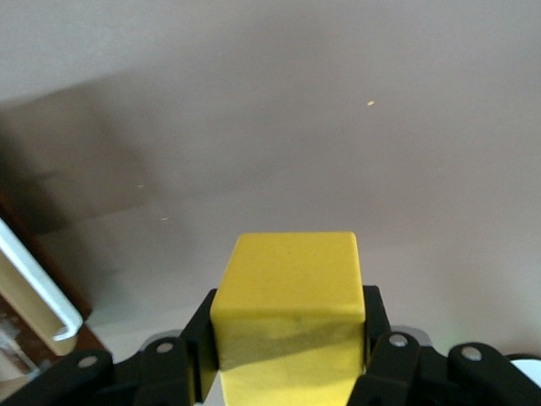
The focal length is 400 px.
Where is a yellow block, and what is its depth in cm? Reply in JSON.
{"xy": [288, 305], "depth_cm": 12.7}
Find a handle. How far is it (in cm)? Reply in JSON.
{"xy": [10, 246], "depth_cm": 38.1}
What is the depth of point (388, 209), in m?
0.497
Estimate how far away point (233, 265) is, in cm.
15.5
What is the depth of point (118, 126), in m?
0.475
